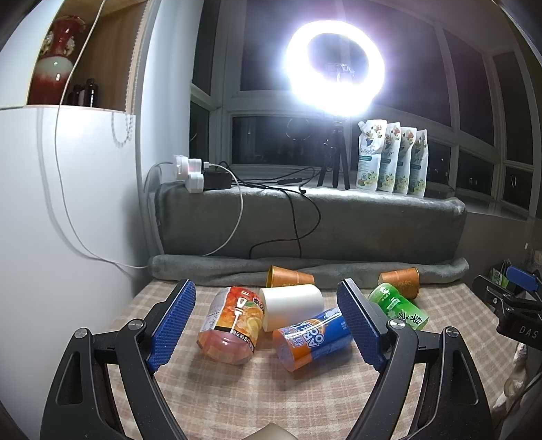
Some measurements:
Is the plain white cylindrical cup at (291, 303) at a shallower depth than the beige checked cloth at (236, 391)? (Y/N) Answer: N
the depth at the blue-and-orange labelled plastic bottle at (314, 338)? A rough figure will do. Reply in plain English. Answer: Maybe 233 mm.
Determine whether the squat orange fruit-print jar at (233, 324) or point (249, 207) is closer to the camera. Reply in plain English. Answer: Pretty sure it's the squat orange fruit-print jar at (233, 324).
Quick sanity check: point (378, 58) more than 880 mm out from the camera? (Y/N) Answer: N
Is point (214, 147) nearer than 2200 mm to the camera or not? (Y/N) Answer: Y
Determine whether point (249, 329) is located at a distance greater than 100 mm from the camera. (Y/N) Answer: Y
